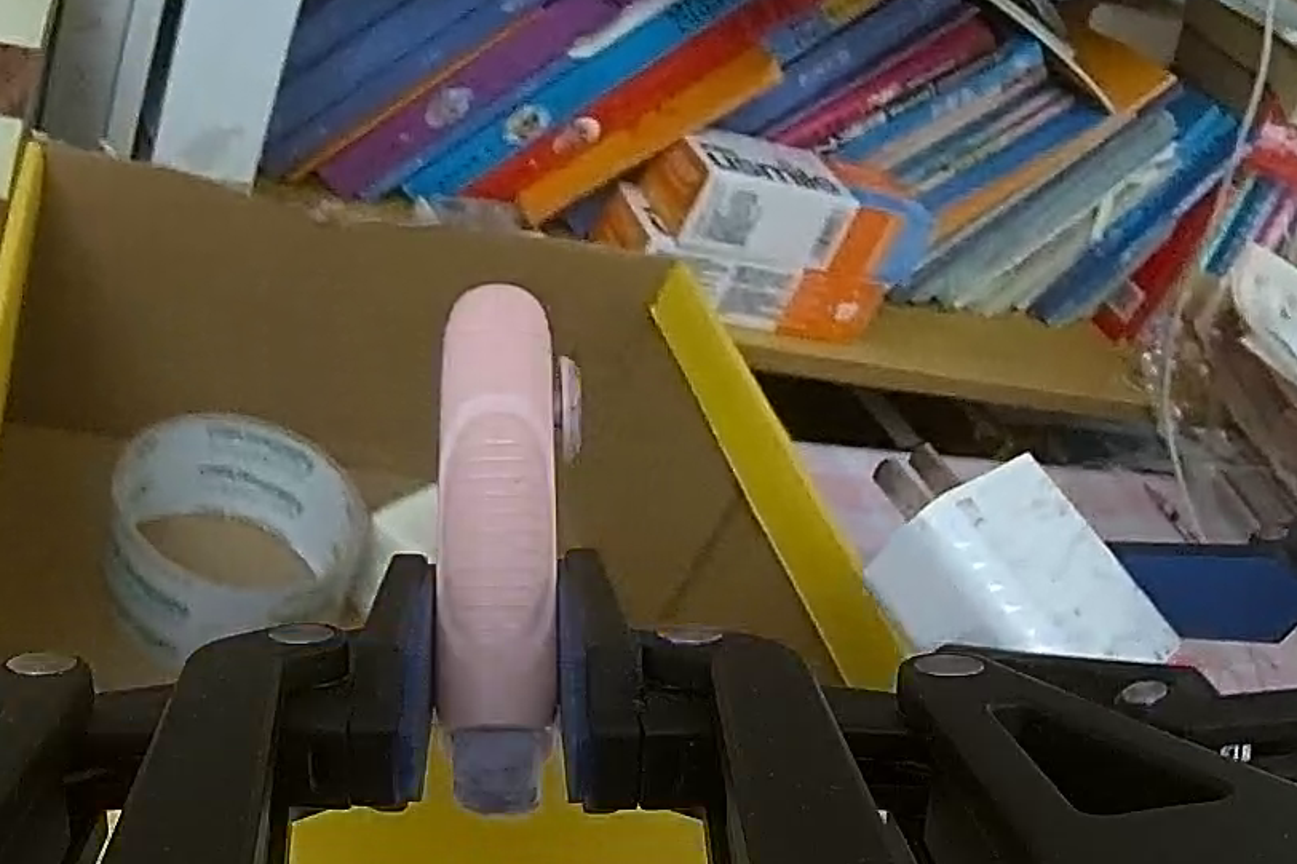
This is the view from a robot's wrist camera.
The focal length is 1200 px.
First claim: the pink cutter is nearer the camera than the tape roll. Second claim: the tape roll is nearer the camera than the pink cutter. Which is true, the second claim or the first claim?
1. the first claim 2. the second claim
1
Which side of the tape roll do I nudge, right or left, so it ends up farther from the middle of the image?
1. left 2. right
2
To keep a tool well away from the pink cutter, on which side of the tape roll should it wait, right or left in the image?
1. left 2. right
1
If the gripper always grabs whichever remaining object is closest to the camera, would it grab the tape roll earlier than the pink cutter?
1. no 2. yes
1
